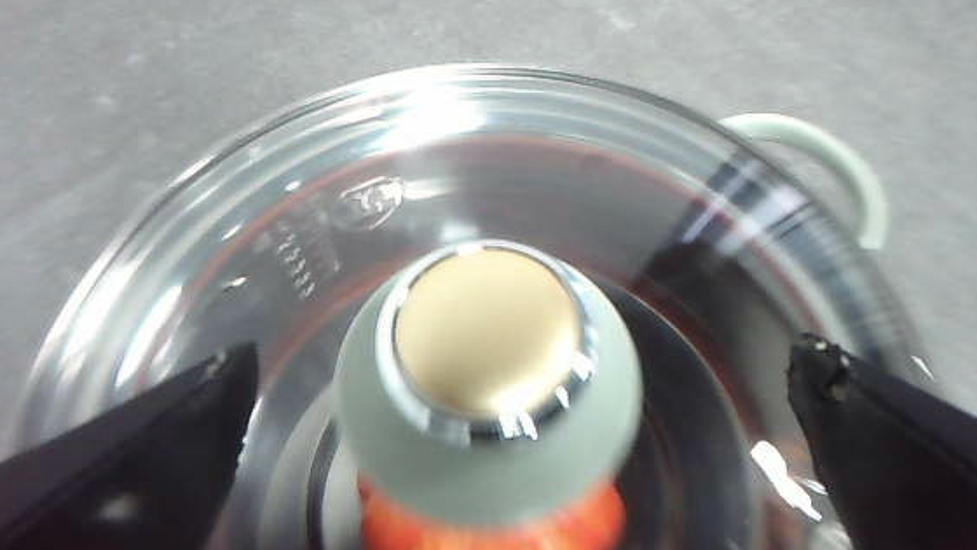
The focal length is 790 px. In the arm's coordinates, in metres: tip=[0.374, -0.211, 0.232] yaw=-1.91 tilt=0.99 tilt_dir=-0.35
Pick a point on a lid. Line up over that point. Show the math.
Lid: at (482, 185)
Going straight down, the gripper lands at: (526, 445)
Offset right in the image ≈ -0.015 m
Offset up in the image ≈ 0.115 m
Image right, in the arm's axes = (cos(yaw), sin(yaw)) = (cos(-1.91), sin(-1.91)) = (-0.333, -0.943)
Image up, in the arm's axes = (-sin(yaw), cos(yaw)) = (0.943, -0.333)
Move = offset right × image right + offset up × image up = -0.015 × (-0.333, -0.943) + 0.115 × (0.943, -0.333) = (0.113, -0.024) m
New position = tip + move = (0.374, -0.211) + (0.113, -0.024) = (0.487, -0.235) m
Length of the move = √(0.113² + (-0.024)²) = 0.116 m
Lined up already (within 0.02 m)? 0.116 ≥ 0.02, so no
